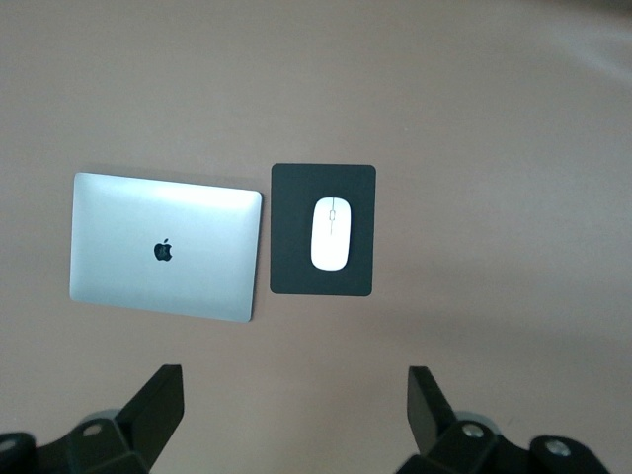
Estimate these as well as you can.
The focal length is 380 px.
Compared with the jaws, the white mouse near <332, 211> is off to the right.
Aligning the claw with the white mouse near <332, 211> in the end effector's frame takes 0.030 m right and 0.070 m up.
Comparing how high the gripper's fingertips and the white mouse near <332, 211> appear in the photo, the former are lower.
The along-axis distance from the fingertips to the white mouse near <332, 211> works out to 0.437 m.
